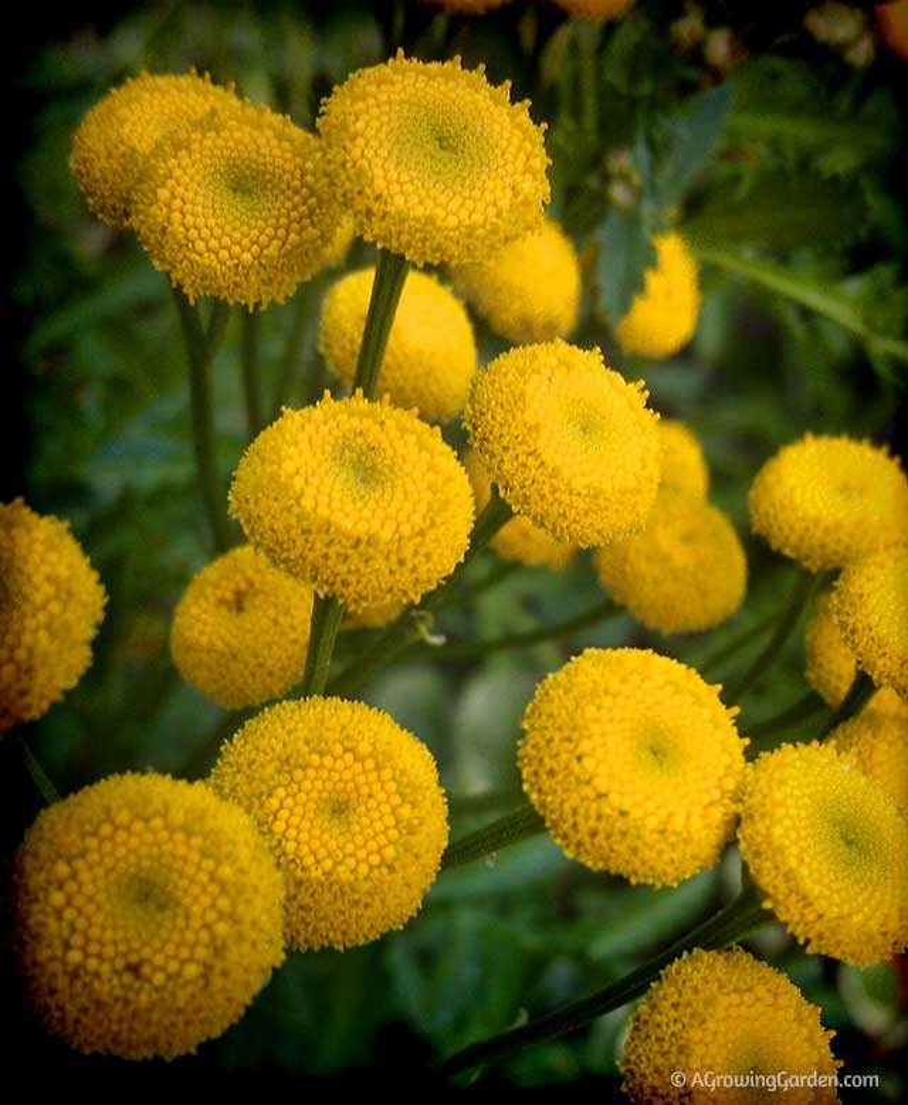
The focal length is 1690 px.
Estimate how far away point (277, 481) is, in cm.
6.7
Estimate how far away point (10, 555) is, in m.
0.065
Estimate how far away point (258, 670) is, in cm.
7.6
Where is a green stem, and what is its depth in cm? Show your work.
Pixel: (619, 989)
Edge pixels: (443, 1074), (761, 907)
Apparent span = sqrt((761 - 443)^2 + (1074 - 907)^2) = 359 px
Actual span ≈ 1.5 cm
Depth = focal length * actual span / apparent span = 1690 * 1.5 / 359 = 7.1 cm
